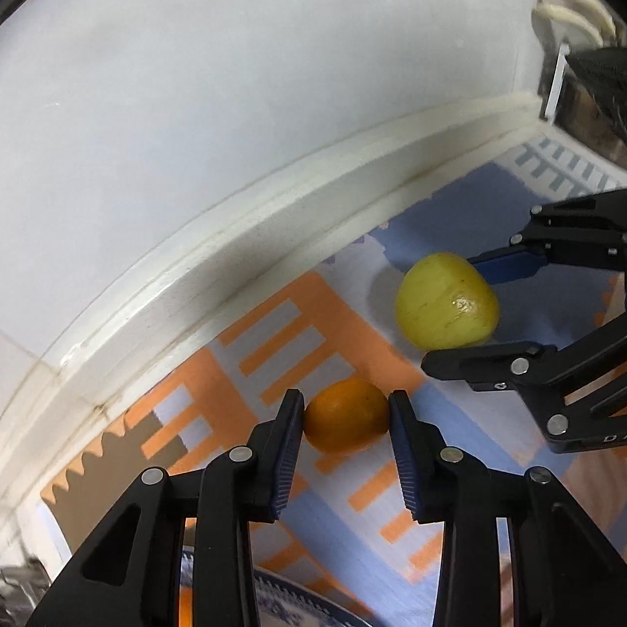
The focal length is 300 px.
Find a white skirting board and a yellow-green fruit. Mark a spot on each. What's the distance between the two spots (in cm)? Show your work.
White skirting board: at (323, 201), depth ≈ 20.6 cm
Yellow-green fruit: at (446, 305), depth ≈ 12.4 cm
Gap in the image plane ≈ 9.9 cm
Depth gap = 20.6 − 12.4 = 8.2 cm
Distance = √(gap in the image plane² + depth gap²) = √(9.9² + 8.2²) = 12.9 cm
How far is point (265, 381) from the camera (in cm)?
16.9
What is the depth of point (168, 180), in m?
0.13
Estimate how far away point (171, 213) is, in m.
0.15
